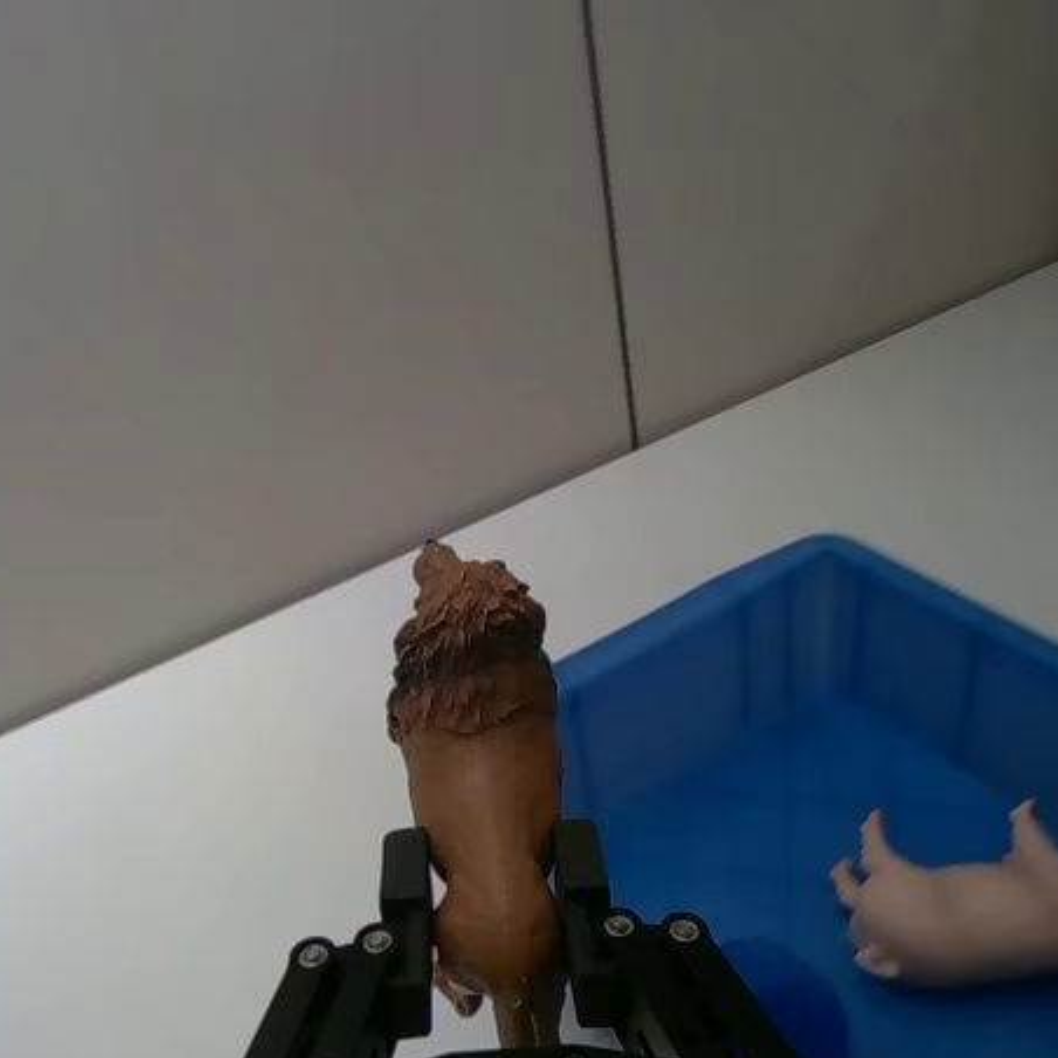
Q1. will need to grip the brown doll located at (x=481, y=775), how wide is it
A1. About 1.1 inches.

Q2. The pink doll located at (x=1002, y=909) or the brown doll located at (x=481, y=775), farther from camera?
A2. The pink doll.

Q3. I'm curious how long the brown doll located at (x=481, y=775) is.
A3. About 3.2 inches.

